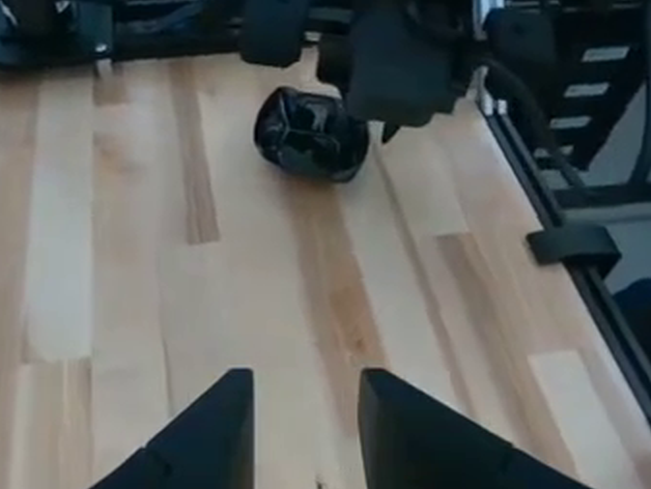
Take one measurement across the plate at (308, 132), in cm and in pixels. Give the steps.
Physical span: about 8.3 cm
Edges: (256, 124), (368, 147)
Apparent span = sqrt((368 - 256)^2 + (147 - 124)^2) = 114 px
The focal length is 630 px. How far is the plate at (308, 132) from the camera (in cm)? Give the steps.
Depth = focal length * physical span / apparent span = 630 * 8.3 / 114 = 45.9 cm
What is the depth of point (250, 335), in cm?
39.4
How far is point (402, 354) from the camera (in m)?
0.39
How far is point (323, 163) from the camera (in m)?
0.45
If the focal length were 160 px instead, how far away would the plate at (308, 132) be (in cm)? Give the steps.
Depth = focal length * physical span / apparent span = 160 * 8.3 / 114 = 11.6 cm
